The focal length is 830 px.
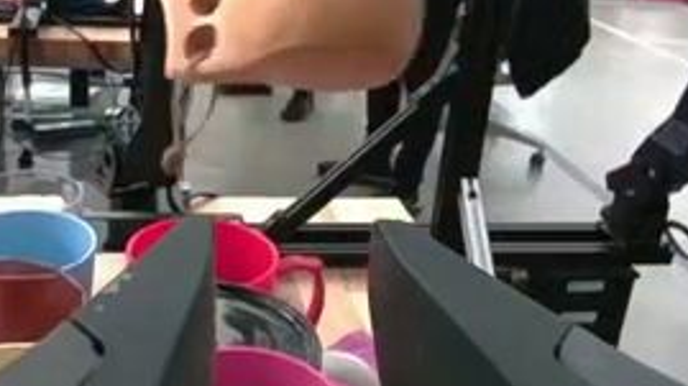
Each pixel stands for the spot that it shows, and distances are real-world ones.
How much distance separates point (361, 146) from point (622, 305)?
391mm

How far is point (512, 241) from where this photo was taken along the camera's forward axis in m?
1.035

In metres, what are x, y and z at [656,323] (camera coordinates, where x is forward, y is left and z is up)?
(2.662, -0.914, -0.380)

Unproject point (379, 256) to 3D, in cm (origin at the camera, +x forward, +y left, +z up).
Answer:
(9.8, -0.4, -0.7)

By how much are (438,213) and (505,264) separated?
0.339 feet

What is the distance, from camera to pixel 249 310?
1.307 ft

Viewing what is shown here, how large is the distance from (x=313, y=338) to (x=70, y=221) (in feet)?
0.529

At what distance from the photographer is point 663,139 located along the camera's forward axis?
0.991m

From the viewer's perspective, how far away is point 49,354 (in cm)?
6.7

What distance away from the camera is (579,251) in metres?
1.034

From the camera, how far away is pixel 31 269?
1.331ft

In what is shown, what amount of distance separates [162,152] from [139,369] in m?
0.825

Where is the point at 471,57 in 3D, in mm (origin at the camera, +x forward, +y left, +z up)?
(897, -132, 145)

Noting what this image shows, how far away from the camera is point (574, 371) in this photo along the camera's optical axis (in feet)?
0.231

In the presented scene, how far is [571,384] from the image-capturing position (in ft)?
0.224

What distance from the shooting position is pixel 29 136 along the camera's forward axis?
2.727 metres
